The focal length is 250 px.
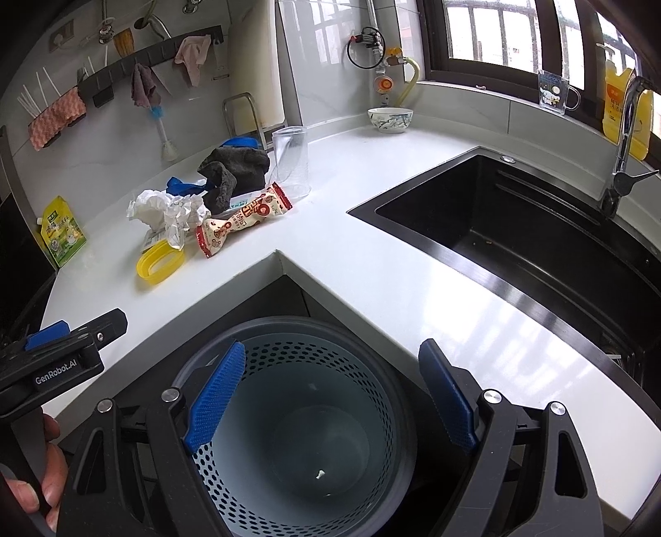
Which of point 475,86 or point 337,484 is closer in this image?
point 337,484

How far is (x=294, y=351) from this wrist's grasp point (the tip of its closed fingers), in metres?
0.196

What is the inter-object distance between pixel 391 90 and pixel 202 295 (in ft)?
2.307

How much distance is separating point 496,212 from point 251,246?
1.679ft

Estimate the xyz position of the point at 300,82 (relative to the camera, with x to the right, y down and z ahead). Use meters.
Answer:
(-0.074, -0.467, 0.459)

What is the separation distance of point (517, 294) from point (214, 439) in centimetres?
39.2

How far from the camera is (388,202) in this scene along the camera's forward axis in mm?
307

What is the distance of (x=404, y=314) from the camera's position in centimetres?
18.7

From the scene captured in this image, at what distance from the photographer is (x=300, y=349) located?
1.007 ft

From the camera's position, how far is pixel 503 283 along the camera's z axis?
0.191 meters

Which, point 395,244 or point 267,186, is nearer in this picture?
point 395,244

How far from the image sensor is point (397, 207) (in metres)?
0.320

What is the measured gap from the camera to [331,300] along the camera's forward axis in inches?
8.79

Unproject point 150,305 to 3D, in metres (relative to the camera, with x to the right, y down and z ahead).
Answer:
(-0.205, 0.028, 0.233)

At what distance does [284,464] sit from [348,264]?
384mm

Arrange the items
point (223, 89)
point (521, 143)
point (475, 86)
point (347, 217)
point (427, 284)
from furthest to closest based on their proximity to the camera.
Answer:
point (223, 89) → point (475, 86) → point (521, 143) → point (347, 217) → point (427, 284)

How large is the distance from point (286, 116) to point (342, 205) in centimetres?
40.5

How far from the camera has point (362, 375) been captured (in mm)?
270

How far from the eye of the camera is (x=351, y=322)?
21.5 centimetres

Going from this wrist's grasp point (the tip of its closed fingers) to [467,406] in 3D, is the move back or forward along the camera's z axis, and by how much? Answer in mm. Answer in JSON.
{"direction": "back", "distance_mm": 61}

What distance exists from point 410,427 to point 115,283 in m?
0.421

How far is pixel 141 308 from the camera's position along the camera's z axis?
0.760ft

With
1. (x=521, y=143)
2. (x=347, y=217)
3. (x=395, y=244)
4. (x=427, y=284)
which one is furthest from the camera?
(x=521, y=143)

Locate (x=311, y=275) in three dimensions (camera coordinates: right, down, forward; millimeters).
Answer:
(-19, -5, 231)

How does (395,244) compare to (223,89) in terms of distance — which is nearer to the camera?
(395,244)

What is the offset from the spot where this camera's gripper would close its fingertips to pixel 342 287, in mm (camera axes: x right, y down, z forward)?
(8, -32, 87)

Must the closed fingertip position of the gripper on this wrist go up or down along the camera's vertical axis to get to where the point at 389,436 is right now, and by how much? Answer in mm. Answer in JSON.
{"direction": "down", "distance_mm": 127}
